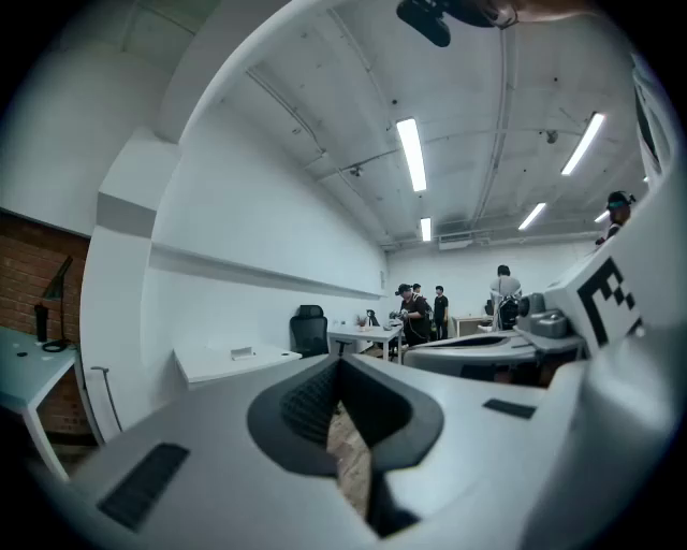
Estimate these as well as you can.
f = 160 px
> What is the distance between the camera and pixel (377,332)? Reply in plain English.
Measured from the camera, pixel (377,332) is 220.8 cm away.
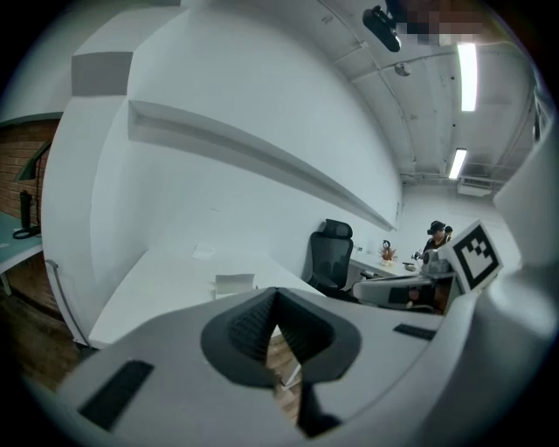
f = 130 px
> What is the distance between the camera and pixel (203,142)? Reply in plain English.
Measured from the camera, pixel (203,142) is 60.8 cm away.
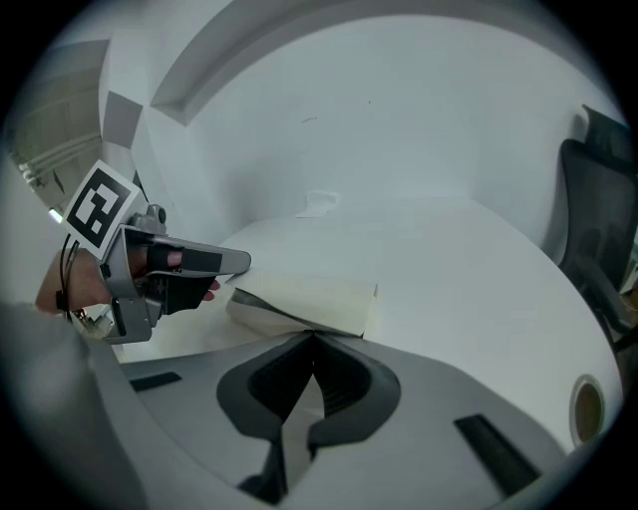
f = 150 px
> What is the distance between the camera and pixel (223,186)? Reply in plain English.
Measured from the camera, pixel (223,186) is 57.5 cm away.
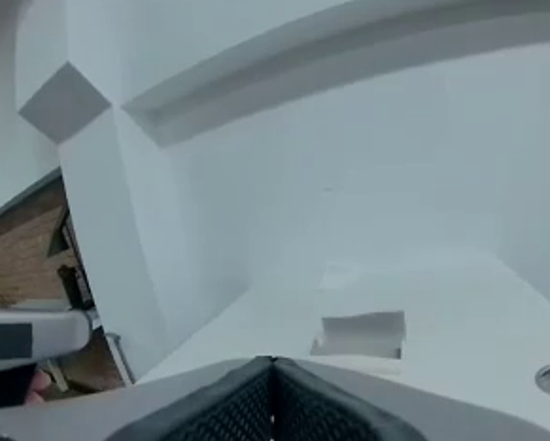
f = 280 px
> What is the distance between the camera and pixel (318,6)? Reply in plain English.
Measured from the camera, pixel (318,6) is 58.1 cm away.
